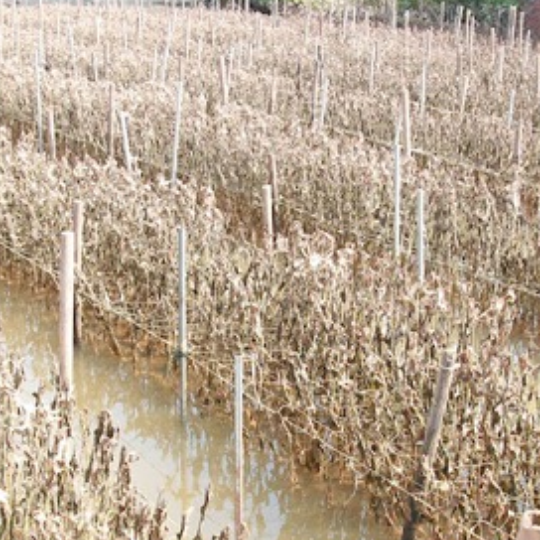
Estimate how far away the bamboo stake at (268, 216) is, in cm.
671.3
